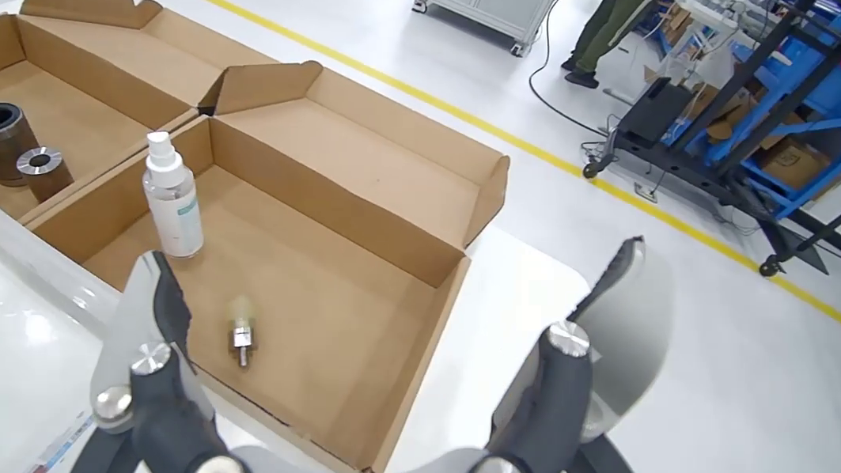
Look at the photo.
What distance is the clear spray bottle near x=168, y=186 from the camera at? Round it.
Approximately 12 inches.

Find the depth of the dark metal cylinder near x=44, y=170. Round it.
The depth is 13 inches.

